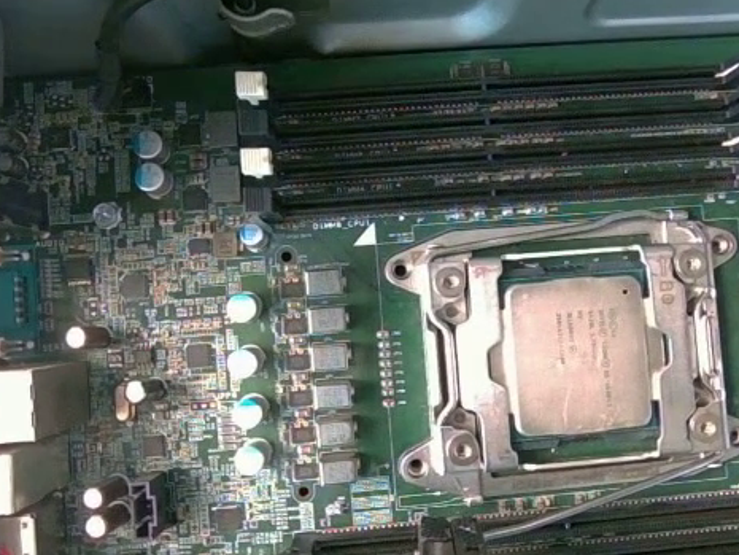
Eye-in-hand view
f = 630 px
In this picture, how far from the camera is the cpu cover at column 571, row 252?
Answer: The distance between the lens and the cpu cover at column 571, row 252 is 172 mm.
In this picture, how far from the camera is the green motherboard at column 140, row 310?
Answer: The distance between the lens and the green motherboard at column 140, row 310 is 180 mm.
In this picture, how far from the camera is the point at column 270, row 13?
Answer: The distance between the lens and the point at column 270, row 13 is 159 mm.
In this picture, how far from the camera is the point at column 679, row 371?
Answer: The distance between the lens and the point at column 679, row 371 is 169 mm.
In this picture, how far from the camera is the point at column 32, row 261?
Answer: The distance between the lens and the point at column 32, row 261 is 181 mm.
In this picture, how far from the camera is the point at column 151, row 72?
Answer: The distance between the lens and the point at column 151, row 72 is 184 mm.
